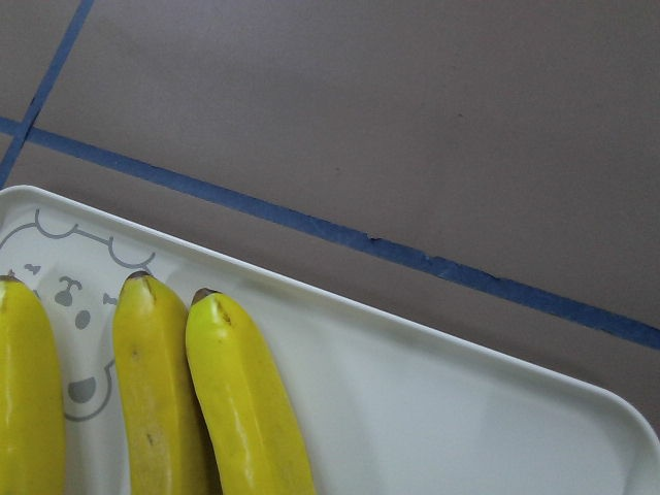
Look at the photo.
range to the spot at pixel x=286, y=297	24.8cm
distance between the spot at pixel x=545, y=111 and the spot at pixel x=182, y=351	21.5cm
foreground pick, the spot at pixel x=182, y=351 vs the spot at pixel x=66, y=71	the spot at pixel x=182, y=351
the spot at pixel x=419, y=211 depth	24.7cm
